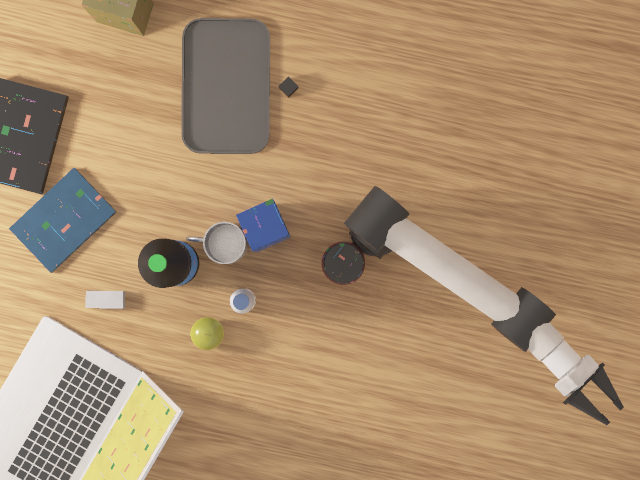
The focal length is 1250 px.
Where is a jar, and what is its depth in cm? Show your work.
Location: (343, 263)
Endpoints: (321, 263), (364, 263)
Size in the image = 364 − 321 = 43 px
Physical size ≈ 7.9 cm
Depth = focal length × physical size ÷ size in the image = 1250 × 7.9 ÷ 43 = 229.7 cm
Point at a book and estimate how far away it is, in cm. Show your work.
Location: (62, 220)
Endpoints: (30, 250), (94, 190)
Size in the image = √((94 − 30)² + (250 − 190)²) = 88 px
Physical size ≈ 17.1 cm
Depth = focal length × physical size ÷ size in the image = 1250 × 17.1 ÷ 88 = 242.9 cm
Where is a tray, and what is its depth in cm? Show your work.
Location: (225, 86)
Endpoints: (225, 18), (225, 153)
Size in the image = 153 − 18 = 135 px
Physical size ≈ 26.5 cm
Depth = focal length × physical size ÷ size in the image = 1250 × 26.5 ÷ 135 = 245.4 cm
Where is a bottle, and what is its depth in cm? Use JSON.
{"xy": [242, 300], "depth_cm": 232.0}
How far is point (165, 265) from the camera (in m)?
2.125
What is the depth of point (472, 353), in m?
2.436
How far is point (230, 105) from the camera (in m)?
2.439
